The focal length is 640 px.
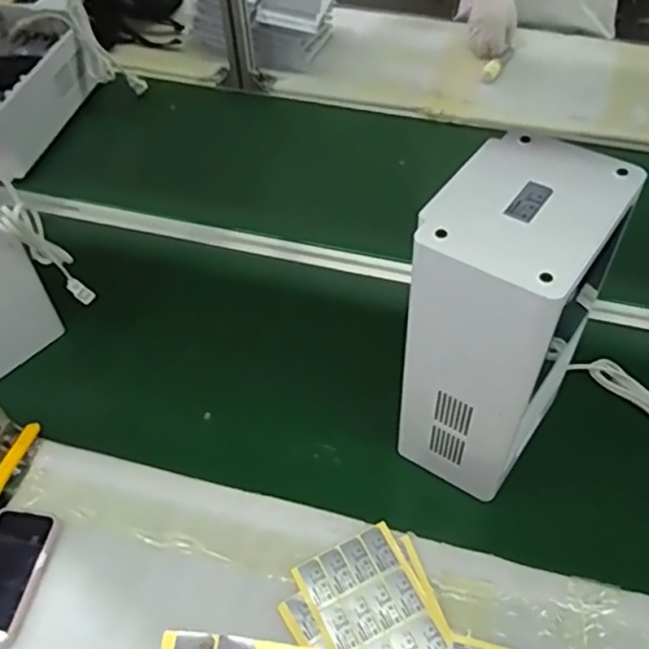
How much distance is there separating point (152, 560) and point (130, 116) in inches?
37.59

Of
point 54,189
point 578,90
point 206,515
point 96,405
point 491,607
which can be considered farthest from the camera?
point 578,90

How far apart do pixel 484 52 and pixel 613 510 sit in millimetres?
977

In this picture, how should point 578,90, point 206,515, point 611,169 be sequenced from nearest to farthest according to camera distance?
1. point 611,169
2. point 206,515
3. point 578,90

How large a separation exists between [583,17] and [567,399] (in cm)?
94.4

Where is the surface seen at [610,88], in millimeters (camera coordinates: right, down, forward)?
(591, -481, 1380)

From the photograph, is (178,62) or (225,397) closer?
(225,397)

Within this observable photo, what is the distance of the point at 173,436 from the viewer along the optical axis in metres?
0.966

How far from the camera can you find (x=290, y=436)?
99.2 centimetres

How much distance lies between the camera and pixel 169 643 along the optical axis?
0.378m

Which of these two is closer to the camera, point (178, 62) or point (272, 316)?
point (272, 316)

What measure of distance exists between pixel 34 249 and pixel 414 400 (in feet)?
1.667

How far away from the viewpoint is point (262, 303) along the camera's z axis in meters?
0.994

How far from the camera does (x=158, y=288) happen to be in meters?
0.959

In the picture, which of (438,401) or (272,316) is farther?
(272,316)

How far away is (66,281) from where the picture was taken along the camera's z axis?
880 mm

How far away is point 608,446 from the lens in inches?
33.09

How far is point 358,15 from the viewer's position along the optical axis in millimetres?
1565

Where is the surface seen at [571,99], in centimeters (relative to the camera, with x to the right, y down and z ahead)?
(50.9, -45.6, 137.5)

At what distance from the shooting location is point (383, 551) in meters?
0.697

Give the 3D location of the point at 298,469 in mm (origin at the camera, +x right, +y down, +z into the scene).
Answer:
(-40, 226, 975)

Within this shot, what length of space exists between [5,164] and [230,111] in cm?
44.7

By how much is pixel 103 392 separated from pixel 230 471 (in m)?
0.220
